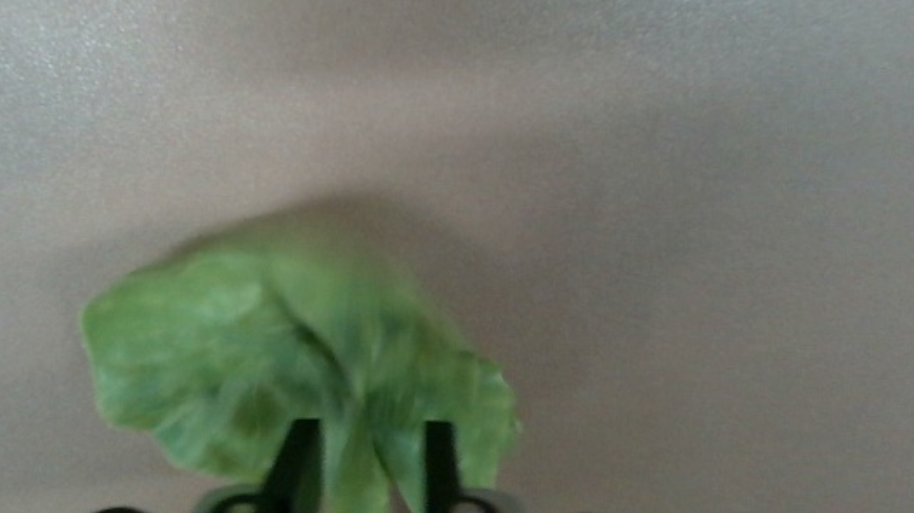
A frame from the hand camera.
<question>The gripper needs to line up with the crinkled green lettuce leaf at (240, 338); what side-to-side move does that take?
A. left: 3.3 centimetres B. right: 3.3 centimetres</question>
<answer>A</answer>
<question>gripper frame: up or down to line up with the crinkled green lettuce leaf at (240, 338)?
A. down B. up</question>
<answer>B</answer>
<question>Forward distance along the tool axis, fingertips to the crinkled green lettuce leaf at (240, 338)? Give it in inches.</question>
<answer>0.2 inches</answer>
